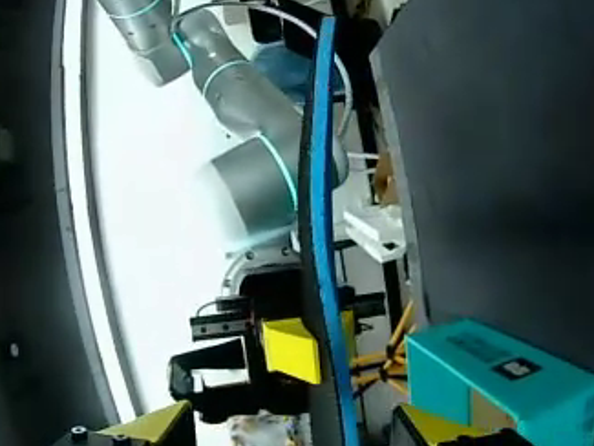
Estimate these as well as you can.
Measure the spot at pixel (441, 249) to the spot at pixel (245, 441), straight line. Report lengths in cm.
311.4
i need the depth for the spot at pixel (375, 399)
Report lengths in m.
3.095
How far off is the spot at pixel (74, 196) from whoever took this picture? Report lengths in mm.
2754
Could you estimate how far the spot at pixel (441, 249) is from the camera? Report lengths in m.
0.777
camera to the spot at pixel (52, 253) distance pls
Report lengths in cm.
267.4
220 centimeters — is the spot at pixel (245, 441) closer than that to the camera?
No.
